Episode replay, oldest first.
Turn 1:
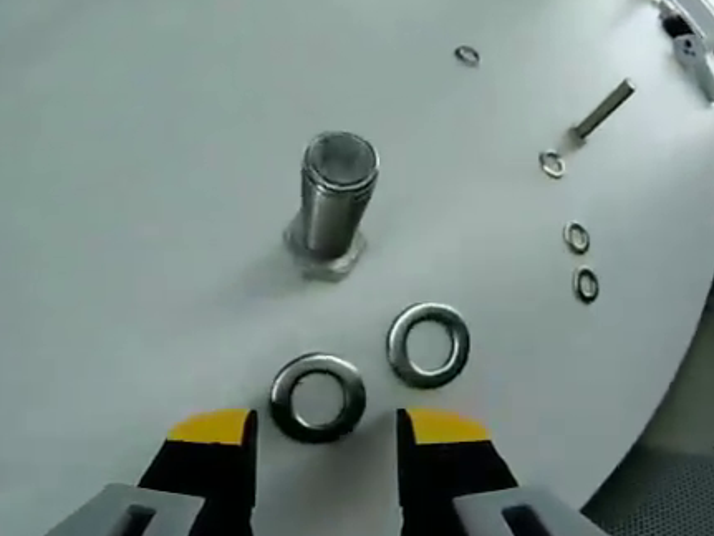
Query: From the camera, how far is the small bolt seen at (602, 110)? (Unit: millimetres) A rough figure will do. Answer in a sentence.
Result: It's about 161 millimetres away.
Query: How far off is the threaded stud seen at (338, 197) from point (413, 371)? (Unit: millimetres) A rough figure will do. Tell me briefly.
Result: 85 millimetres or so.
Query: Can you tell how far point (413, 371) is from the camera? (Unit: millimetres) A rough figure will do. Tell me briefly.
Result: Roughly 139 millimetres from the viewpoint.
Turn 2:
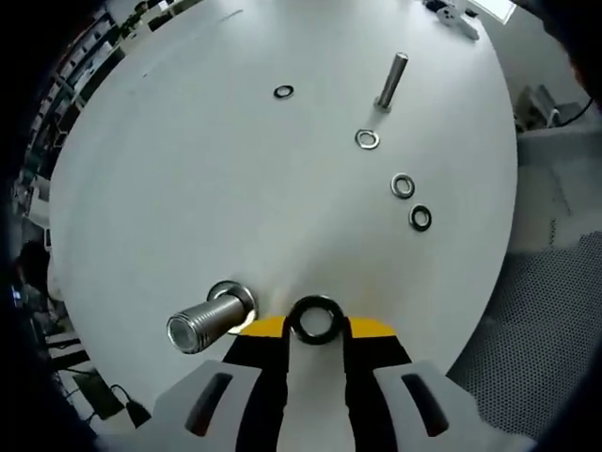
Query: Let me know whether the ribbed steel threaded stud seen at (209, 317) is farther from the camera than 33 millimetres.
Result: Yes
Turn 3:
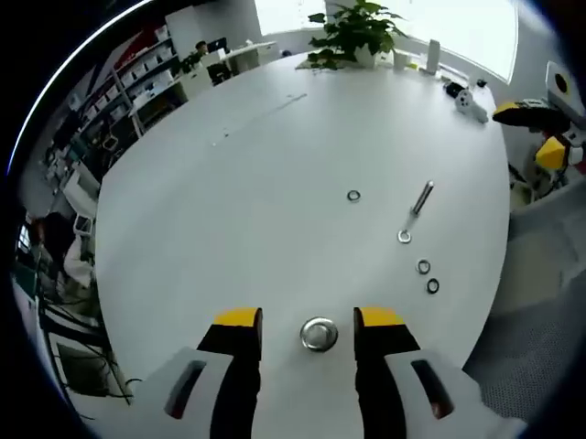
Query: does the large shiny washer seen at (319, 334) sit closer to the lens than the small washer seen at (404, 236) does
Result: Yes
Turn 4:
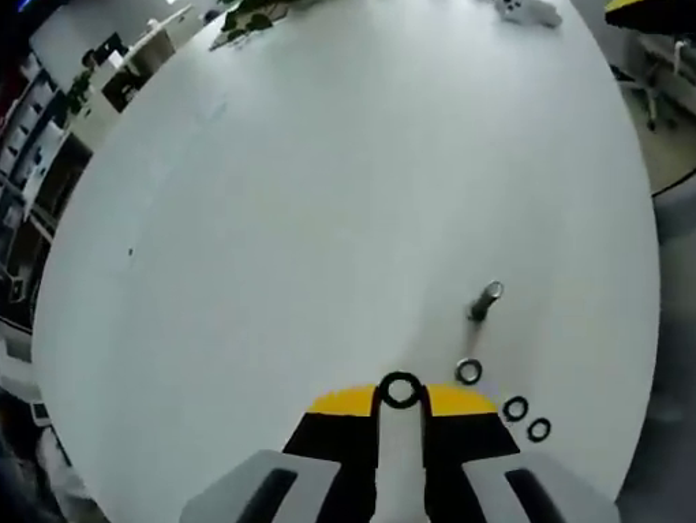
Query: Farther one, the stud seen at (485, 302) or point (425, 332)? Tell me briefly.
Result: Point (425, 332), I'd say.
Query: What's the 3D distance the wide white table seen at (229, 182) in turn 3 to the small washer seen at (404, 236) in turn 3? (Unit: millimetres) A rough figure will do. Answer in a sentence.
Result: I get 284 millimetres.
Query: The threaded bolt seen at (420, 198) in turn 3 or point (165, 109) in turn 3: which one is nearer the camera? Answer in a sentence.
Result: The closer one is the threaded bolt seen at (420, 198) in turn 3.
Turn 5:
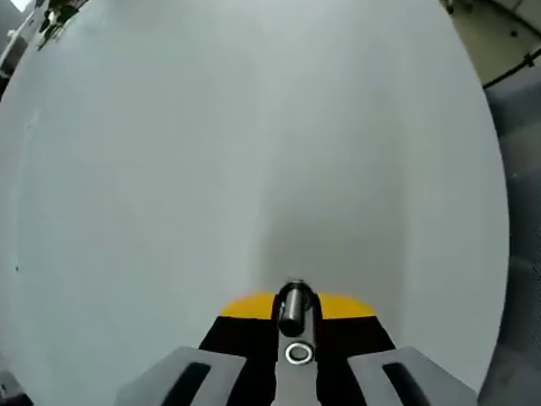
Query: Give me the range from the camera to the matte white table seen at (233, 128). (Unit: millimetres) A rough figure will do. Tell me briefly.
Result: Somewhere near 161 millimetres.
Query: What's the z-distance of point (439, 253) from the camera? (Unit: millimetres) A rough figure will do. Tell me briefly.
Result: About 129 millimetres from the camera.
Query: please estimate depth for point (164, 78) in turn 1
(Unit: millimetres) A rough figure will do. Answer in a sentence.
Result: The camera is 159 millimetres from point (164, 78) in turn 1.
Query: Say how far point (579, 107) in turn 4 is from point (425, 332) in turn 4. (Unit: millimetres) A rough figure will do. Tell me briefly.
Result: Roughly 319 millimetres in a straight line.
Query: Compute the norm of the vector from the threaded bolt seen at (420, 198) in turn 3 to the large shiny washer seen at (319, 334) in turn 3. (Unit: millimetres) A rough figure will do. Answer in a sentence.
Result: I get 198 millimetres.
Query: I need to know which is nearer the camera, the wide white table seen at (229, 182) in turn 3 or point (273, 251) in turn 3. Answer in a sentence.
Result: Point (273, 251) in turn 3 is closer.
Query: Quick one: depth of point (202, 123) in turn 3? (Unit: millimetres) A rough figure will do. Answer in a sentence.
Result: It's about 472 millimetres away.
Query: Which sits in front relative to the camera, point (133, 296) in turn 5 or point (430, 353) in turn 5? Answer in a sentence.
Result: The nearer one is point (430, 353) in turn 5.
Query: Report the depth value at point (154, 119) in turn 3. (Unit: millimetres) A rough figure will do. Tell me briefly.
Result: Somewhere near 2706 millimetres.
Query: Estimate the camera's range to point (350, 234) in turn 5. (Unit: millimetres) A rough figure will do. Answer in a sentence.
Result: Point (350, 234) in turn 5 sits about 141 millimetres away.
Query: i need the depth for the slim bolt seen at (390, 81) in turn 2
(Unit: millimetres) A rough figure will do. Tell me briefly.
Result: Estimated at 113 millimetres.
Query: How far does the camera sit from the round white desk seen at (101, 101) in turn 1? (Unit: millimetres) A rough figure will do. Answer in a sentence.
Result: It's about 149 millimetres away.
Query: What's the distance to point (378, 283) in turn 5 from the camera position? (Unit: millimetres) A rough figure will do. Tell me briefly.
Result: Around 134 millimetres.
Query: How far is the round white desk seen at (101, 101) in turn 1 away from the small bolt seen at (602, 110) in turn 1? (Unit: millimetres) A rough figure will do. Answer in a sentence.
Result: I get 303 millimetres.
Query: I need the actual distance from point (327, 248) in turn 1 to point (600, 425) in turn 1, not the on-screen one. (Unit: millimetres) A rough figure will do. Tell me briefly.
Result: Looks like 177 millimetres.
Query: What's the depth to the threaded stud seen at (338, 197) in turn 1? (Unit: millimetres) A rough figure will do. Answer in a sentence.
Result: It's 86 millimetres away.
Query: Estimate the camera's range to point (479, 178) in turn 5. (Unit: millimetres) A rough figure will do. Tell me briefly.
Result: Roughly 129 millimetres.
